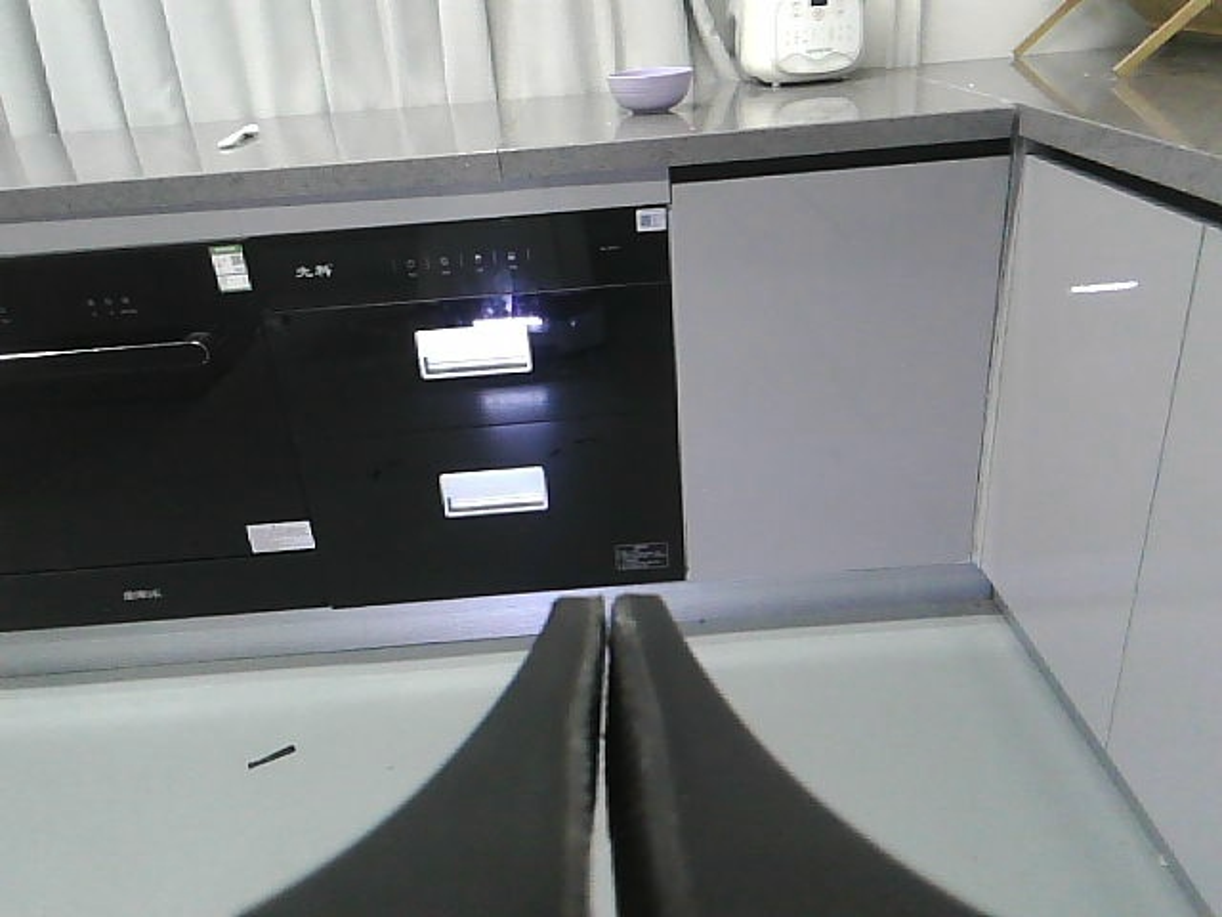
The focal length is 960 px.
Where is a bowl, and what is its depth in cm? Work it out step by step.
Pixel: (652, 86)
Endpoints: (612, 92), (690, 88)
Size in the image = sqrt((690 - 612)^2 + (92 - 88)^2) = 78 px
Physical size ≈ 11.8 cm
Distance from the camera = focal length * physical size / size in the image = 960 * 11.8 / 78 = 145.2 cm
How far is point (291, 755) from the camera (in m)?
1.45
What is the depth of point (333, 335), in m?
1.39
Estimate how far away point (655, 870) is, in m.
0.07
